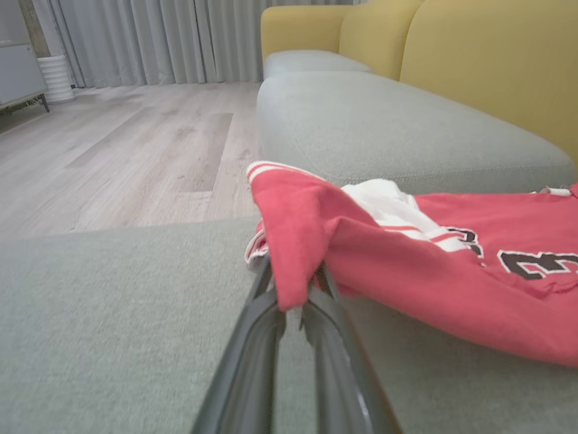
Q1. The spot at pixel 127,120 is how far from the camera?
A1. 200 cm.

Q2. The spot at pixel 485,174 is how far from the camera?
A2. 50 cm.

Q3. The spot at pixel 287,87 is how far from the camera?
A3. 104 cm.

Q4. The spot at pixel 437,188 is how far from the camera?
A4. 49 cm.

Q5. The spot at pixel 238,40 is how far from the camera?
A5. 306 cm.

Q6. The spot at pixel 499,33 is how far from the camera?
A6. 80 cm.

